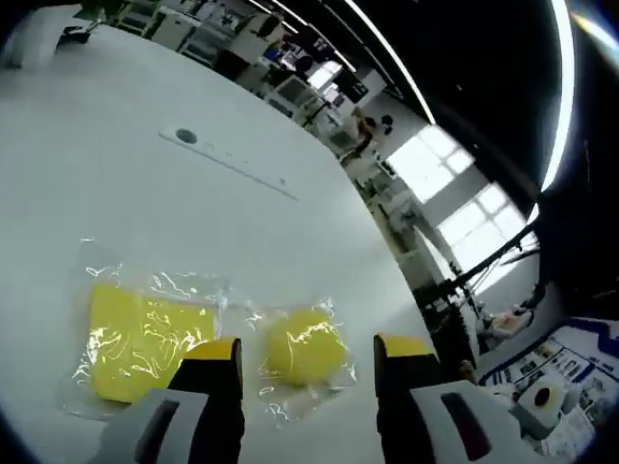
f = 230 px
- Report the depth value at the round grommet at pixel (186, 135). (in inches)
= 12.2
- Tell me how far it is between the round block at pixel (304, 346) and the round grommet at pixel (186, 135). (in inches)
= 13.7
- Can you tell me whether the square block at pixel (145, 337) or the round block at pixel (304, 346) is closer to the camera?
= square block
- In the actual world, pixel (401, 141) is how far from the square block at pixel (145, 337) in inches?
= 247.3
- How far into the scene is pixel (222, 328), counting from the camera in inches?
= 7.2
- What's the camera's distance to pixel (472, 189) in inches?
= 155.7
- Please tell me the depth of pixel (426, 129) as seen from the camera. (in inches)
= 193.5
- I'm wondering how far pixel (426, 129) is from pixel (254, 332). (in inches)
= 246.8
